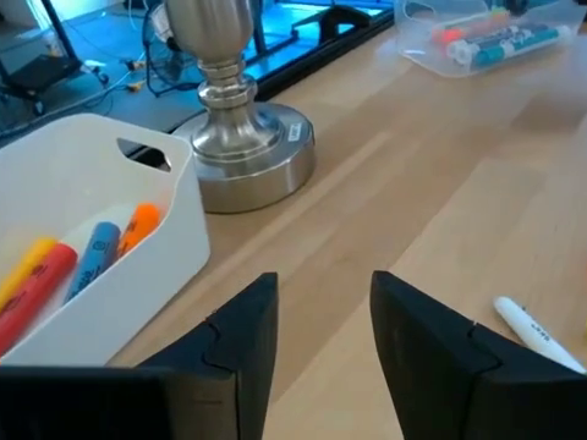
The distance from the camera to the point at (221,333) is 7.0 cm.
From the lens, the point at (15,17) is about 348.8 cm away.
From the lens, the point at (286,377) is about 20.6 cm away.
From the lens, the point at (36,56) is about 290.8 cm away.
The point at (240,323) is at a depth of 7.4 cm.
Between the point at (240,323) and the point at (286,377), the distance is 14.6 cm.
